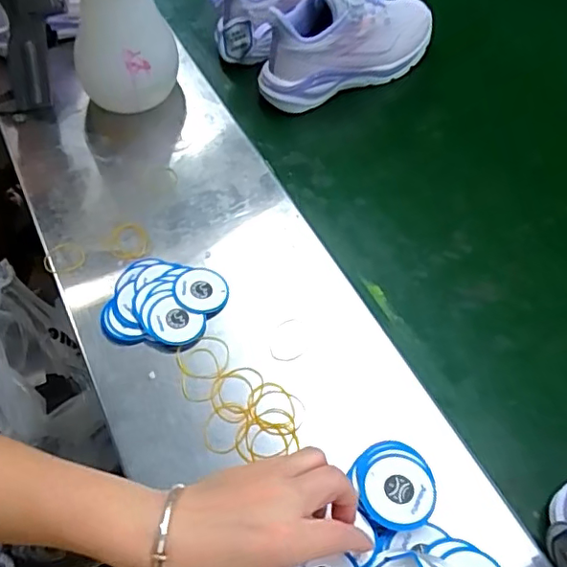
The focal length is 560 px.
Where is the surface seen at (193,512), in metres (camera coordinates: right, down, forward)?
(-0.053, 0.132, 0.305)

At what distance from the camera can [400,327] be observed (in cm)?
51.8

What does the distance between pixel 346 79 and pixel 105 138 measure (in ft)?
0.911

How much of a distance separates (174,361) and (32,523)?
0.621 feet

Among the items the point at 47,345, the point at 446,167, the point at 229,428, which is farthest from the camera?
the point at 47,345

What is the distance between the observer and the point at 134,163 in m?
0.606

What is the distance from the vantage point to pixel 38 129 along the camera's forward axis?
2.046ft

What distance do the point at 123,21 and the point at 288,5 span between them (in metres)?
0.213

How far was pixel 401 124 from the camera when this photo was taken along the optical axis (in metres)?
0.666

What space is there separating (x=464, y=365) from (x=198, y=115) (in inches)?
15.12

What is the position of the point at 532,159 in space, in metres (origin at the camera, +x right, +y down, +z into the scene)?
(0.241, -0.118, 0.618)

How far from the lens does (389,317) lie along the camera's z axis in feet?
1.719

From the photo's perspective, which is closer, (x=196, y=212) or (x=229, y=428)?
(x=229, y=428)

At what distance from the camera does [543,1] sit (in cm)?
81.5

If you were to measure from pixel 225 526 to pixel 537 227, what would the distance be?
42.8 cm

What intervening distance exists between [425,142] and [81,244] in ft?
1.238

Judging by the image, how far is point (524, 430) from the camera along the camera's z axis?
1.525 feet

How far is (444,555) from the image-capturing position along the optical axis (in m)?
0.373

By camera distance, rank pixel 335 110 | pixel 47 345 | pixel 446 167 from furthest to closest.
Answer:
1. pixel 47 345
2. pixel 335 110
3. pixel 446 167

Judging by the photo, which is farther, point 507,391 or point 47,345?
point 47,345

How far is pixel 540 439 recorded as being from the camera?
0.459 m

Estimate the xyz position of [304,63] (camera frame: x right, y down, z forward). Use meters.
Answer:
(0.014, -0.232, 0.644)

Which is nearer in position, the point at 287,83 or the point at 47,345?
the point at 287,83
